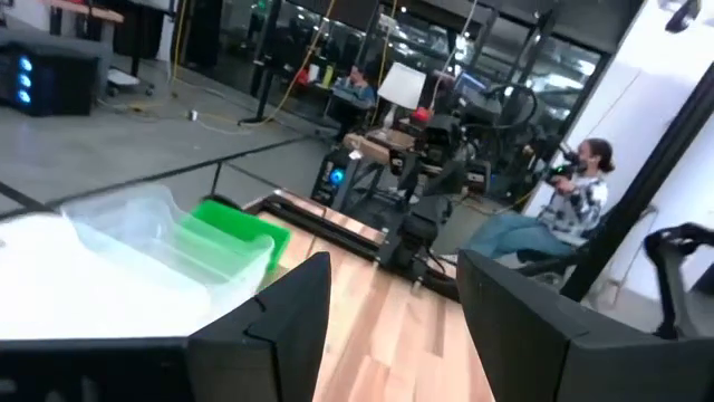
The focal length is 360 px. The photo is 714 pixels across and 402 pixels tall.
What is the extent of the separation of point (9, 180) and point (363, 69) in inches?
147.08

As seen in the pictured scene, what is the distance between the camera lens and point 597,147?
2405 millimetres

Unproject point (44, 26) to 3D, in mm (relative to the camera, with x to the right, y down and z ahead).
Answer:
(-2788, -1571, 3158)

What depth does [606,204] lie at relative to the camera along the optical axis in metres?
2.352

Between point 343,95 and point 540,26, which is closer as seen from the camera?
point 540,26

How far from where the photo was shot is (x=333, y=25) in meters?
4.584

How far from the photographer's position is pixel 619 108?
3.777m

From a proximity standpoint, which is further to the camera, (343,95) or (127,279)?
(343,95)

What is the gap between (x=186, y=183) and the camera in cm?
277.1

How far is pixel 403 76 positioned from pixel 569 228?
4.950ft

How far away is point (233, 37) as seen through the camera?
502.1 centimetres

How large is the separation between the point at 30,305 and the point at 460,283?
1.407 feet

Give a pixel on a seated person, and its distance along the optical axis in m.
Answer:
[563,212], 2.487 m

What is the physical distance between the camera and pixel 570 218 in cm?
245.6

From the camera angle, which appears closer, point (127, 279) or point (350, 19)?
point (127, 279)

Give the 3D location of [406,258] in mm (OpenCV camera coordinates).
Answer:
(111, 129, 871)

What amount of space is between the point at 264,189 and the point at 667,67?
4112 mm

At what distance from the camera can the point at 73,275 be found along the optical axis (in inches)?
14.69
